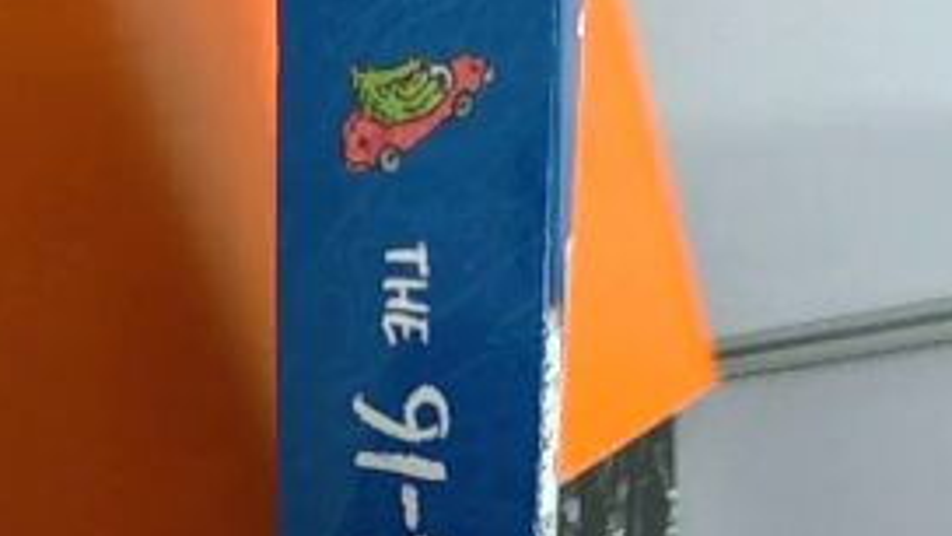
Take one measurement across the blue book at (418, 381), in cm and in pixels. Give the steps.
Physical span ≈ 2.2 cm
Opposite edges: (281, 381), (558, 381)
Span in the image = 558 − 281 = 277 px
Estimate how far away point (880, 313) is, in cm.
107.3
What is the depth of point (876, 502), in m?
1.037
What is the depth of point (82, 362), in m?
0.215
